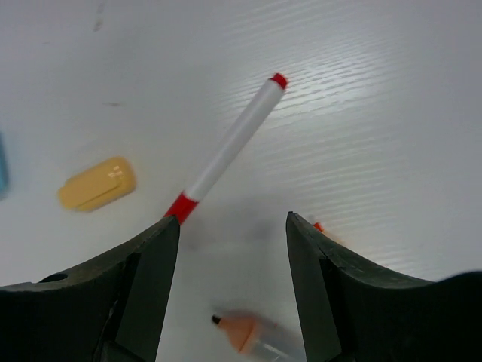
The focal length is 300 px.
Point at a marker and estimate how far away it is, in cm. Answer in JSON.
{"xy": [268, 96], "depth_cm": 18.4}
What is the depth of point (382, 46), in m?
0.178
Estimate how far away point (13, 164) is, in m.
0.202
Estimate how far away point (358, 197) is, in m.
0.185
